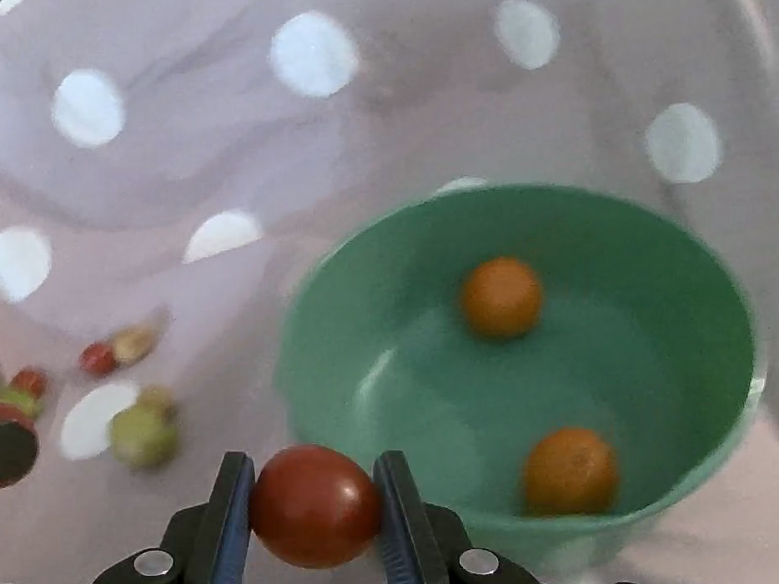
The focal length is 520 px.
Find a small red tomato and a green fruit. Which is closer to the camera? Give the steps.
Small red tomato: pixel (314, 500), depth ≈ 10.5 cm
Green fruit: pixel (142, 437), depth ≈ 27.4 cm
Comparison: 10.5 < 27.4
Closer: small red tomato
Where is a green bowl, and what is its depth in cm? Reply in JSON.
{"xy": [642, 350], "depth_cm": 23.0}
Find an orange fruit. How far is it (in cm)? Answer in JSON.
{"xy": [568, 467], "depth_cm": 17.7}
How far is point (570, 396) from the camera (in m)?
0.243
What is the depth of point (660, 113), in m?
0.317
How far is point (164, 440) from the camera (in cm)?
27.9
